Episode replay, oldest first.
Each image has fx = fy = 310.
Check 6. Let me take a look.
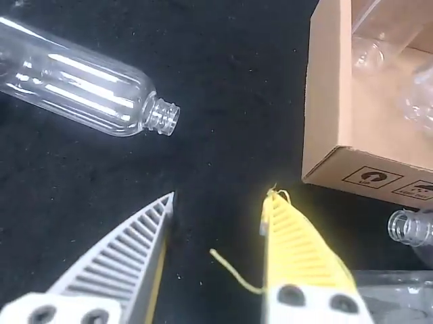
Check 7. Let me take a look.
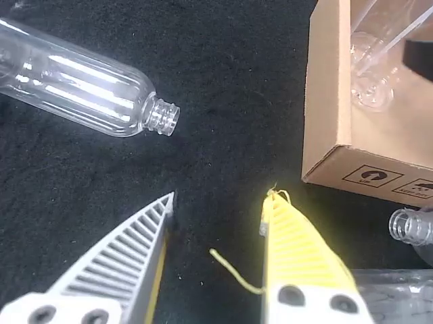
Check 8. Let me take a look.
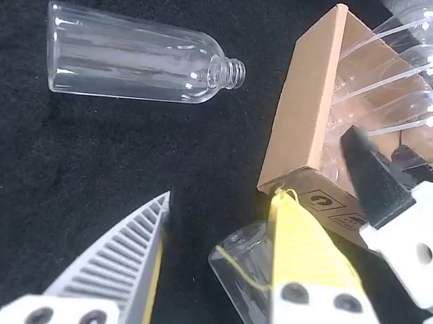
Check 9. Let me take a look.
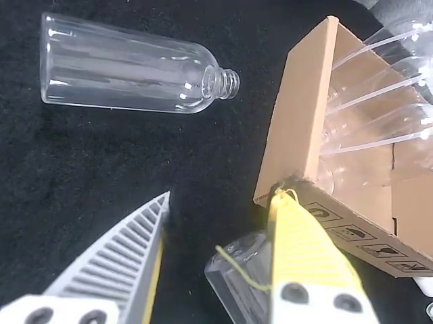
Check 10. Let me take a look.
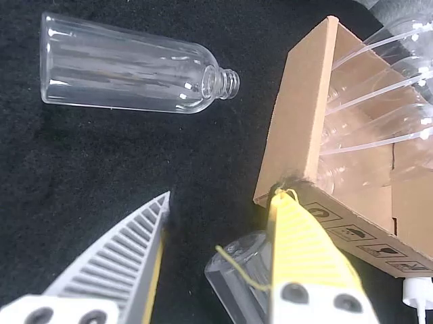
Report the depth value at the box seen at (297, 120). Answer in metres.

0.203 meters

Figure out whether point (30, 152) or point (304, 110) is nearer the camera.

point (30, 152)

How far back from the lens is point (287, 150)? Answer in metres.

0.195 meters

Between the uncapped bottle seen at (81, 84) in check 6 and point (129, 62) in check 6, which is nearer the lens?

the uncapped bottle seen at (81, 84) in check 6

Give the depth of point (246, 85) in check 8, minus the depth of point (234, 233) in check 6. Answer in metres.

0.049 meters

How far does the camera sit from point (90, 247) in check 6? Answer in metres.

0.169 meters

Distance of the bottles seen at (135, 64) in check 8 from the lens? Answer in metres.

0.159 meters

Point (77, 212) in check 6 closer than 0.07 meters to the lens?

no

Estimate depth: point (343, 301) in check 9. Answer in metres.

0.075 meters

